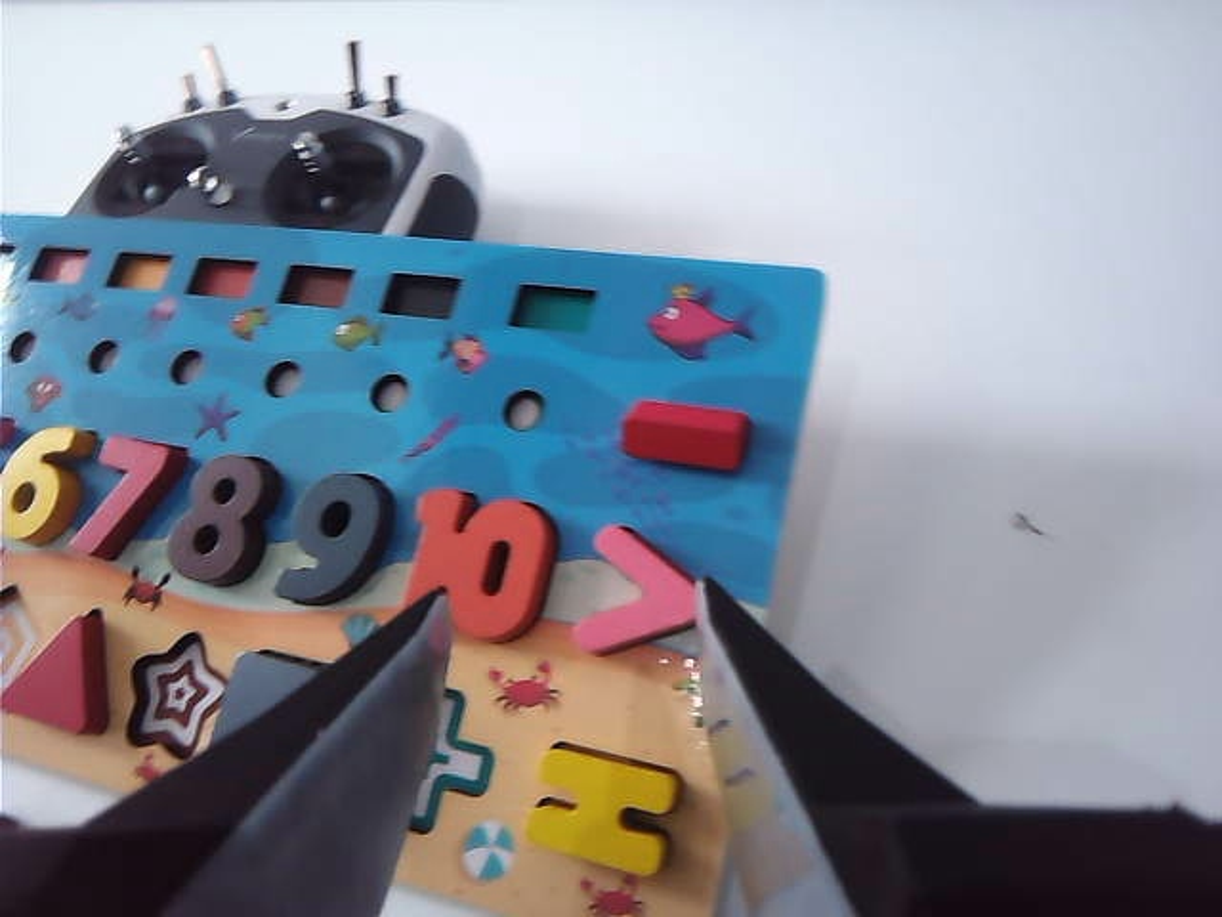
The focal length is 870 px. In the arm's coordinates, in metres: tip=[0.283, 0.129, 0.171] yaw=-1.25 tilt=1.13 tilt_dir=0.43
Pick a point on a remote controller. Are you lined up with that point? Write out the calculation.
Remote controller: at (358, 163)
Where the gripper would land if lowered vertically: (649, 800)
Error right in the picture ≈ -0.109 m
Error up in the picture ≈ 0.229 m
Picture right, in the arm's axes = (cos(yaw), sin(yaw)) = (cos(-1.25), sin(-1.25)) = (0.315, -0.949)
Picture up, in the arm's axes = (-sin(yaw), cos(yaw)) = (0.949, 0.315)
Move = error right · picture right + error up · picture up = -0.109 · (0.315, -0.949) + 0.229 · (0.949, 0.315) = (0.183, 0.176) m
New position = tip + move = (0.283, 0.129) + (0.183, 0.176) = (0.466, 0.305) m
Length of the move = √(0.183² + 0.176²) = 0.254 m
Lined up (within 0.02 m)? 0.254 ≥ 0.02, so no
